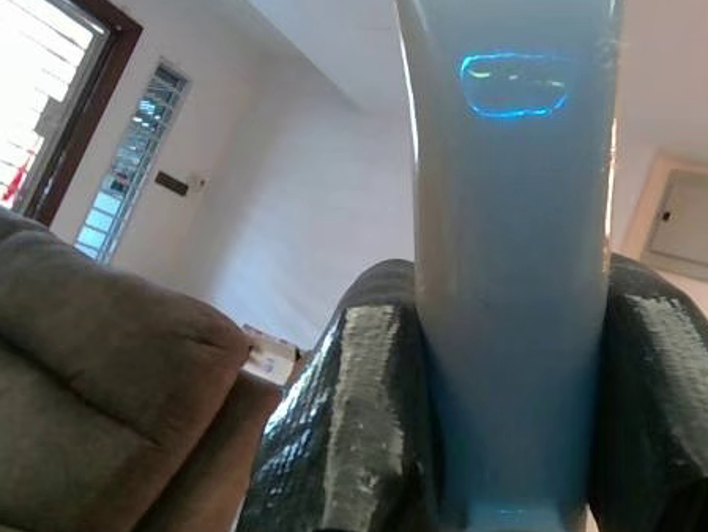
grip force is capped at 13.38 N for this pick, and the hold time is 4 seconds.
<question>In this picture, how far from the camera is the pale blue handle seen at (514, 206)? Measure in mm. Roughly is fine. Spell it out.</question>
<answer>sixty-four millimetres</answer>
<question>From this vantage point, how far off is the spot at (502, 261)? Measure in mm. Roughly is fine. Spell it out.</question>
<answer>sixty-four millimetres</answer>
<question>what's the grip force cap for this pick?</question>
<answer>13.38 N</answer>
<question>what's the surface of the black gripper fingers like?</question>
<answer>shiny with a woven-looking texture</answer>
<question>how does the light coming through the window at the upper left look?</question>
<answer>very bright and washed out</answer>
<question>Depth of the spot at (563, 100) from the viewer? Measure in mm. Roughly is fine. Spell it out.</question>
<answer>sixty-five millimetres</answer>
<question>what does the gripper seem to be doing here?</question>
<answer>it's holding up a smooth object between its two fingers.</answer>
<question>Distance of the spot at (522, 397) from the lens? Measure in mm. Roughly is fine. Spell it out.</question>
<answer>sixty-seven millimetres</answer>
